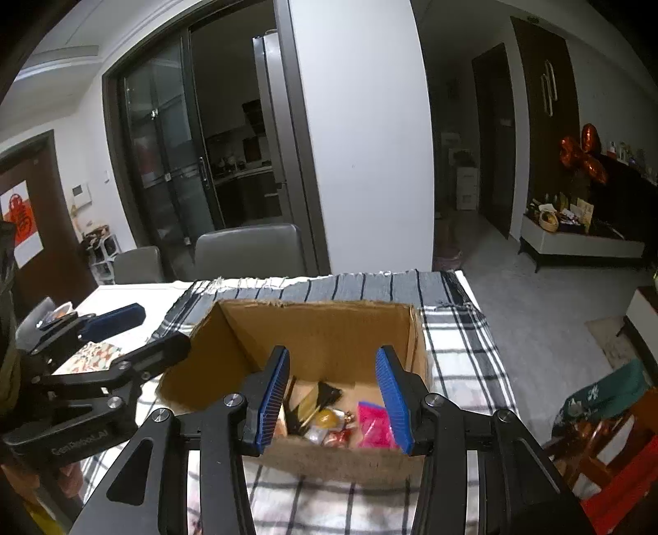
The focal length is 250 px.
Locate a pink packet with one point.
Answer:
(372, 424)

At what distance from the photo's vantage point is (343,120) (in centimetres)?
102.1

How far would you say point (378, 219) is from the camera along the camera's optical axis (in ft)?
4.229

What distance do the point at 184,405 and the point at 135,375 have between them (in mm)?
154

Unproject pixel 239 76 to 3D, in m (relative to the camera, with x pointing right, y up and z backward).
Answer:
(-1.283, 2.832, -2.434)

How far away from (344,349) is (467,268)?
1907 mm

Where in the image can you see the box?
(321, 329)

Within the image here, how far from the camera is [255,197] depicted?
10.755 feet

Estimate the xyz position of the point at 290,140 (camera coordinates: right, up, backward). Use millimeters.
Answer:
(-235, 777, -1215)

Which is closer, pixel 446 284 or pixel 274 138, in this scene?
pixel 446 284

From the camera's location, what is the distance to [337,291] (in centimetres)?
54.7

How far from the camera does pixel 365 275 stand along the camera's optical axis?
1.895ft

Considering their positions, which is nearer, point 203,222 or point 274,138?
point 274,138

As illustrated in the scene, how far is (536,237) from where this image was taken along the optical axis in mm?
1571

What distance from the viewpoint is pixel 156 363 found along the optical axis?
10.8 cm

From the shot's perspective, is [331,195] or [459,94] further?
[459,94]

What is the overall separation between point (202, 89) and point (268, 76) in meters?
2.628

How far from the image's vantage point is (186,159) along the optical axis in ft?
4.281

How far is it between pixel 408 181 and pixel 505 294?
3.599 feet
